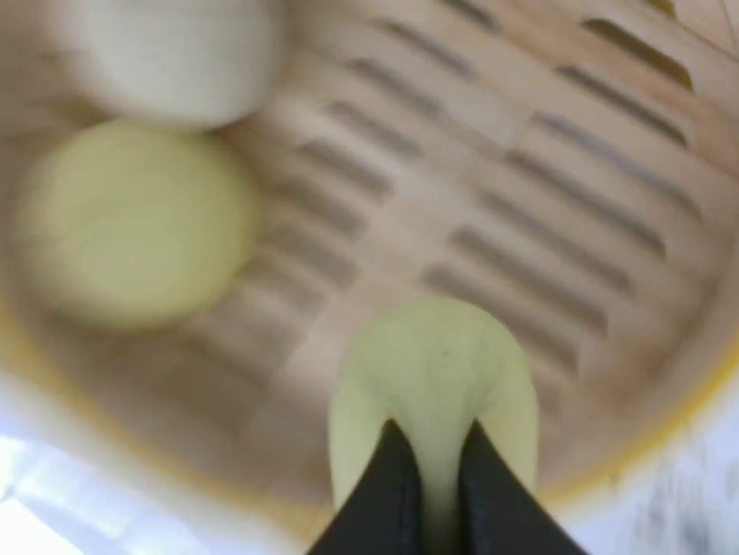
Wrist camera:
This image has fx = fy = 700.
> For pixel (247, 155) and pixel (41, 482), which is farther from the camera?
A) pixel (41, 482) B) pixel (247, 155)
A) pixel (41, 482)
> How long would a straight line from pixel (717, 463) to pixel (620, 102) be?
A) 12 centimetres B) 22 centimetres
A) 12 centimetres
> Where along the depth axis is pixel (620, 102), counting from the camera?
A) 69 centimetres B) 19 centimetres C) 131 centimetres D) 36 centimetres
B) 19 centimetres
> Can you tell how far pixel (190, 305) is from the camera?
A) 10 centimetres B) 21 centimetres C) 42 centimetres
B) 21 centimetres
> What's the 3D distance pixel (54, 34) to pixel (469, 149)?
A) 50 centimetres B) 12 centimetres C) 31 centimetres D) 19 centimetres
B) 12 centimetres
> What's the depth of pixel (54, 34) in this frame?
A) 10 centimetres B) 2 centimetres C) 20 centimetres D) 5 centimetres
C) 20 centimetres
